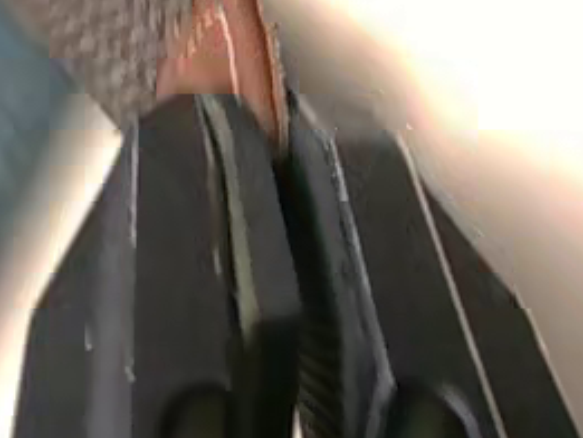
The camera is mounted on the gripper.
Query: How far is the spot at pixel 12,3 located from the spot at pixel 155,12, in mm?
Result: 26 millimeters
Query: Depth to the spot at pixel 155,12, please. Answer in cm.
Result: 11.1 centimeters
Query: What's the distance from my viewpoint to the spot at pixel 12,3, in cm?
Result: 12.2 centimeters
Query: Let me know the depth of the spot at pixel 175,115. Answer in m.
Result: 0.077 meters
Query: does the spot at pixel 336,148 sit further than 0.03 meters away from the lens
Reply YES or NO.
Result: YES
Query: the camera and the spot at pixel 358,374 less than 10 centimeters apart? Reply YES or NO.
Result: YES
